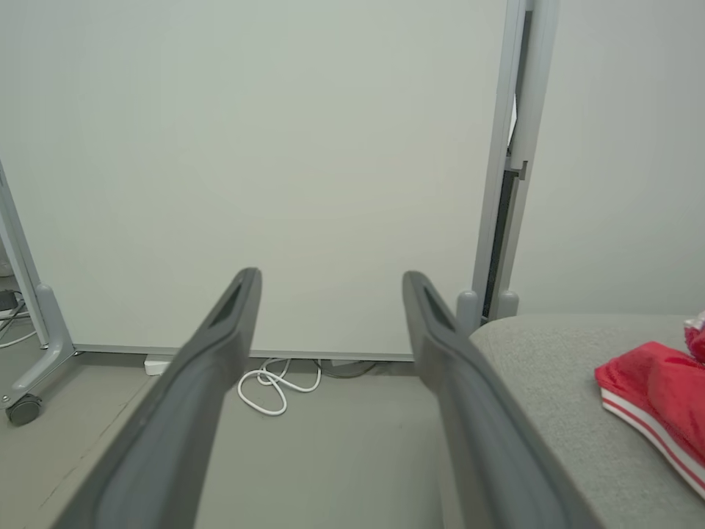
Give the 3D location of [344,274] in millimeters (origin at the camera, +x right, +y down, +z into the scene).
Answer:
(-17, 20, 741)

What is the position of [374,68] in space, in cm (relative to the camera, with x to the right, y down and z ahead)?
(3.5, -32.2, 58.7)

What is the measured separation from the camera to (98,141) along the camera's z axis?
646 millimetres

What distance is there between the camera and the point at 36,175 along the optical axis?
0.68 m

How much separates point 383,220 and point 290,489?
50.5 centimetres

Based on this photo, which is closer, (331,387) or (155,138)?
(155,138)

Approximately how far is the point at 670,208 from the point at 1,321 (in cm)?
174.7

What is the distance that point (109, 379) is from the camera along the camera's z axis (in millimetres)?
843

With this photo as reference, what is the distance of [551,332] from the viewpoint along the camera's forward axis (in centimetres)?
42.0

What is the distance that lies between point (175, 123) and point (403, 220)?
45.6cm

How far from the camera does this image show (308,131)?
630mm

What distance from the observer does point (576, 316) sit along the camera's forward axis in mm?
468

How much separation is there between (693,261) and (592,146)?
327 millimetres

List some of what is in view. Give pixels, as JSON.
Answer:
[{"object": "coiled white cable", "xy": [268, 386]}]

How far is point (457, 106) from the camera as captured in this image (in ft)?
1.99

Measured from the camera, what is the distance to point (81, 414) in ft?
2.43

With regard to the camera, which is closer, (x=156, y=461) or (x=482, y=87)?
(x=156, y=461)
